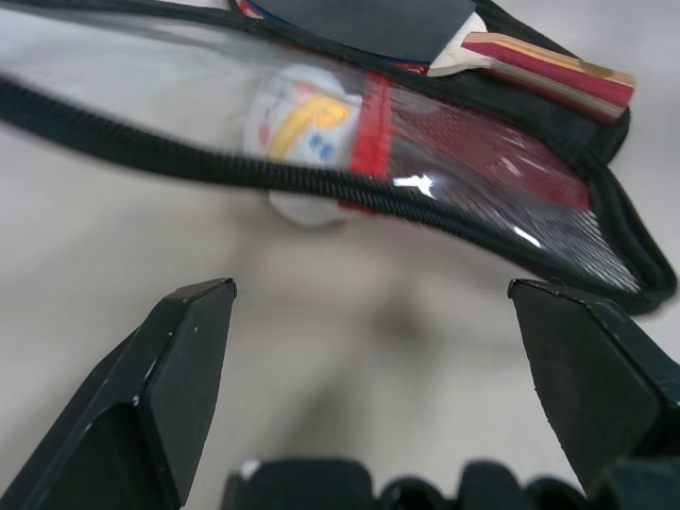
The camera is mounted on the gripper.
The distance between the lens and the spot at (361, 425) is 13.0cm.
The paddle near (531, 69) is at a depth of 24.3cm.
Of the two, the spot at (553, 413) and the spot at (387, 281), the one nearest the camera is the spot at (553, 413).
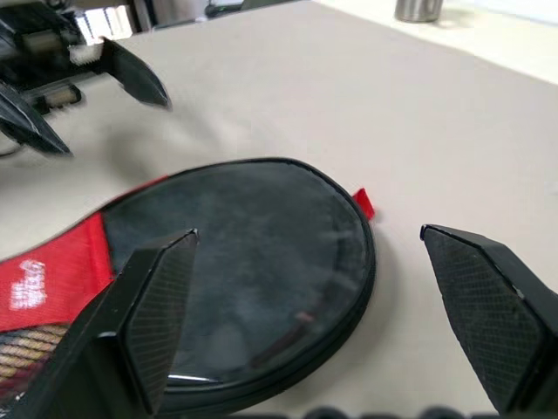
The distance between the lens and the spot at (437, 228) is 9.8cm.
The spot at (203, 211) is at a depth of 23.7cm.
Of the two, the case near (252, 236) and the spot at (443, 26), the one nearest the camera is the case near (252, 236).
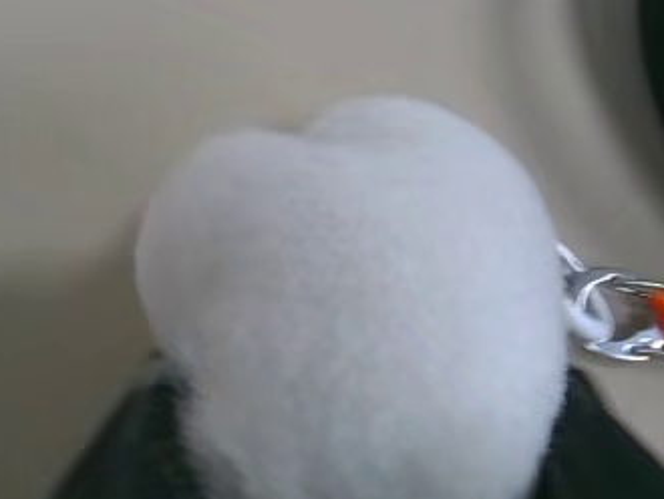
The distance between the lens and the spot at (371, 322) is 6.8cm.
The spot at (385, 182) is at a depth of 7.7cm.
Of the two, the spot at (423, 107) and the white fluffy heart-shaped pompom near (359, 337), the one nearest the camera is the white fluffy heart-shaped pompom near (359, 337).
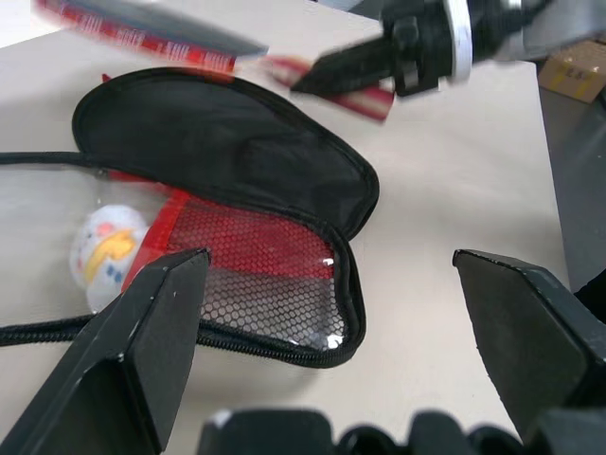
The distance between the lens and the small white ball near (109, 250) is 18.9cm.
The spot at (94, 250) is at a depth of 19.1cm.
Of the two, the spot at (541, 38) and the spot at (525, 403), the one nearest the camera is the spot at (525, 403).
